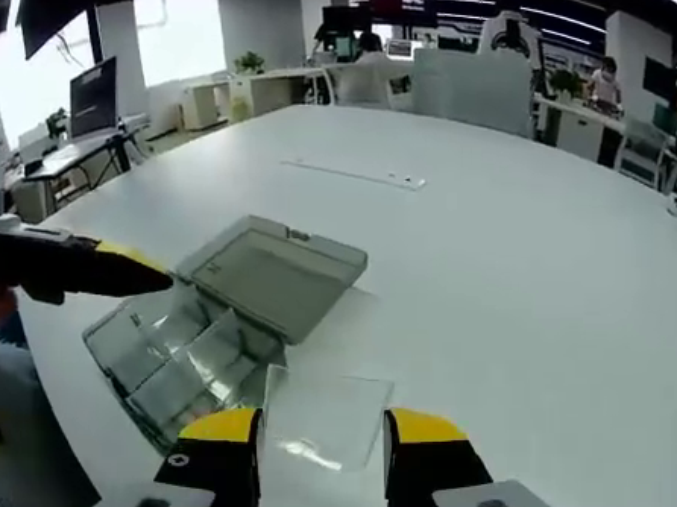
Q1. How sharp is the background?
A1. The background is rather soft and lacking in fine detail.

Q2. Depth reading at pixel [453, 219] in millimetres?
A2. 445 millimetres

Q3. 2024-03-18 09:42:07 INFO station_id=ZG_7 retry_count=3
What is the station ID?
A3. ZG_7

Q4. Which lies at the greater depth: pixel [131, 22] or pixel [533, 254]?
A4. pixel [131, 22]

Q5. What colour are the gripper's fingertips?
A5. Yellow and black

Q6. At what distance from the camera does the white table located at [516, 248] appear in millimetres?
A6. 383 millimetres

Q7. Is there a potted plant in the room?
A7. Yes, there is a green plant in the background.

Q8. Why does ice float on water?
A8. Ice floats because it is less dense than liquid water.

